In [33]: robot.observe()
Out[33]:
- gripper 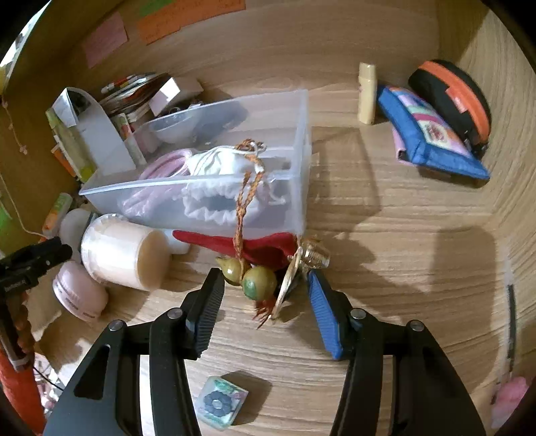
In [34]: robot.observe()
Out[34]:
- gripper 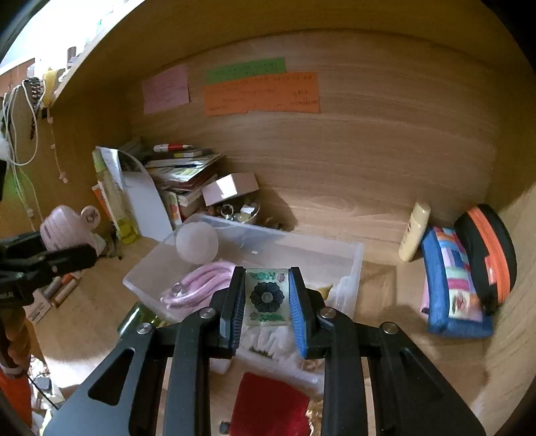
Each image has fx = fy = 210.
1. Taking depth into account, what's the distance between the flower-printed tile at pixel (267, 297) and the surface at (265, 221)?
10.4 inches.
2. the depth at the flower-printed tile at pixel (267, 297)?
4.5 inches.
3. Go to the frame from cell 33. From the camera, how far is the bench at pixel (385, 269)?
5.5 inches.
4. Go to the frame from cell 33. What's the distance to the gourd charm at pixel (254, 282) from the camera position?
3.8 inches.
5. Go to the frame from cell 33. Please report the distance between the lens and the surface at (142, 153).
10.6 inches.
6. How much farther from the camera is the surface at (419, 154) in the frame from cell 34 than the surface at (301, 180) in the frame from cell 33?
4.5 inches.
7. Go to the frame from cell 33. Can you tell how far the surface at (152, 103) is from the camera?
10.7 inches.
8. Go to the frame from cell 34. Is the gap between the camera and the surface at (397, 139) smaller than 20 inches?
Yep.
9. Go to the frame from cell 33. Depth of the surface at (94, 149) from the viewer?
11.6 inches.
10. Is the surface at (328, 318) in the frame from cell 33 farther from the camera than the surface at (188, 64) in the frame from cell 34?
Nope.
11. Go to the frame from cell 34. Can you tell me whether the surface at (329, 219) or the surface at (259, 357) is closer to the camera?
The surface at (259, 357).
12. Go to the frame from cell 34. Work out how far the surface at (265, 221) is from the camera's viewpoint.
14.7 inches.
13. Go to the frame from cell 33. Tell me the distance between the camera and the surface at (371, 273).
5.5 inches.
